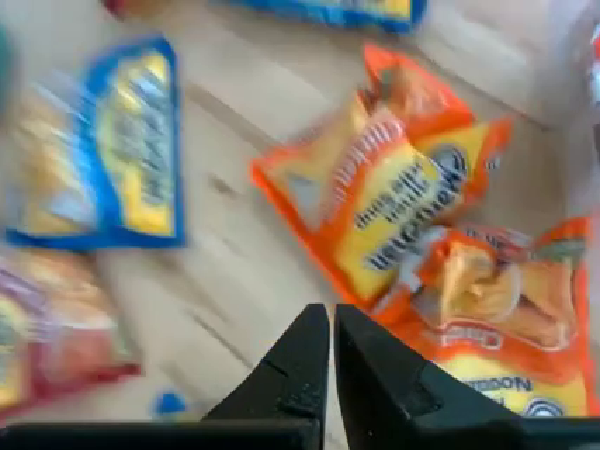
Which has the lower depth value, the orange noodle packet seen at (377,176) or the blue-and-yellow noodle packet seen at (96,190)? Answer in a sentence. That would be the orange noodle packet.
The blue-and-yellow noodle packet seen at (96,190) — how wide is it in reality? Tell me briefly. Approximately 104 mm.
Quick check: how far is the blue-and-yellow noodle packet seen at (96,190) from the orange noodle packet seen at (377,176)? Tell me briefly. 188 mm
